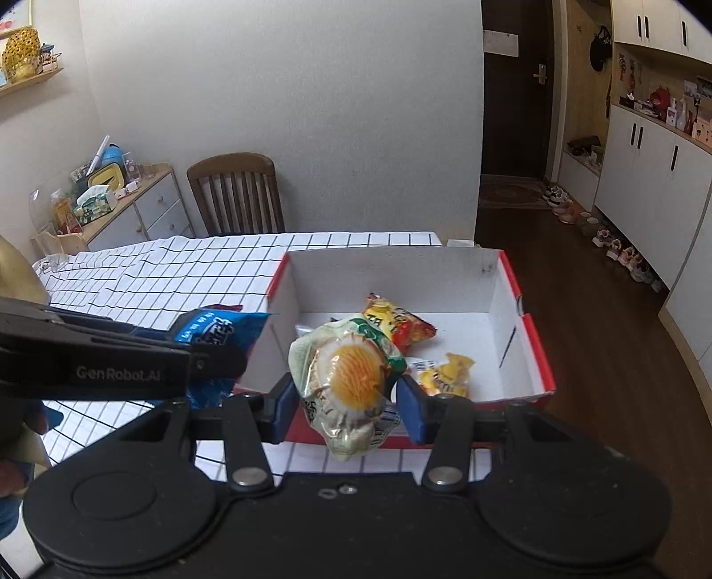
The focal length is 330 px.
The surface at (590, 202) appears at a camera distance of 6.3 ft.
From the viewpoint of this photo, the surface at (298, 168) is 4.0 ft away.
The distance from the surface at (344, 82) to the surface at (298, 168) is 1.3 ft.
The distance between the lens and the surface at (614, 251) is 5.3 ft.
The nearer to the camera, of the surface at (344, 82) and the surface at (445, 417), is the surface at (445, 417).
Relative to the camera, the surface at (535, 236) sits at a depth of 6.3 ft.
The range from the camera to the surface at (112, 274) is 2.1 ft.
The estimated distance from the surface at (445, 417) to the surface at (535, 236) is 7.4 ft.
